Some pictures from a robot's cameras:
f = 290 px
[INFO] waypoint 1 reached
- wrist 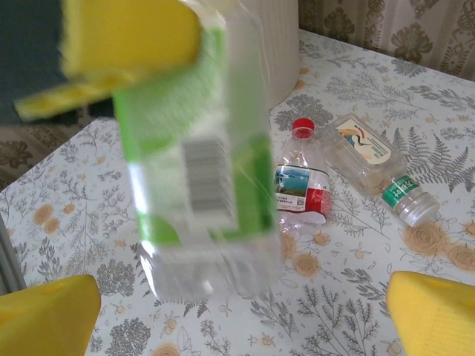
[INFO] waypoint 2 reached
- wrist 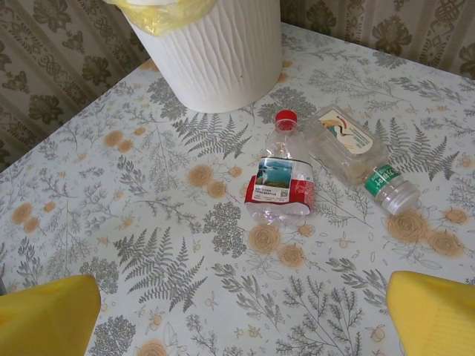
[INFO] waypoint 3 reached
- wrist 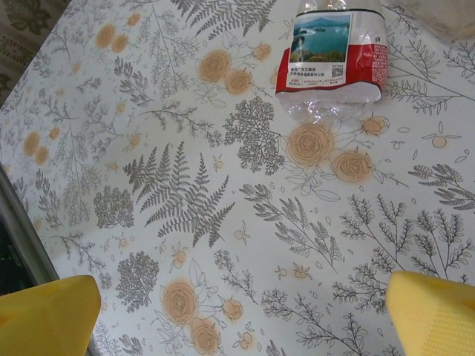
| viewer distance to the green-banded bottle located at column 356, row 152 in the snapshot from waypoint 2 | 13.7 inches. |
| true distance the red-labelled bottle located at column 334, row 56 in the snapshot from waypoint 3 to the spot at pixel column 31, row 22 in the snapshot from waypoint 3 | 22.5 inches. |
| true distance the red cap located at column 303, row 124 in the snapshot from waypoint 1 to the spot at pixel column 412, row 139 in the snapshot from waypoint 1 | 6.2 inches. |
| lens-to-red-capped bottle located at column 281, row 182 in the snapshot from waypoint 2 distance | 14.8 inches. |
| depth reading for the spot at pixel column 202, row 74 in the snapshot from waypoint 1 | 3.6 inches. |
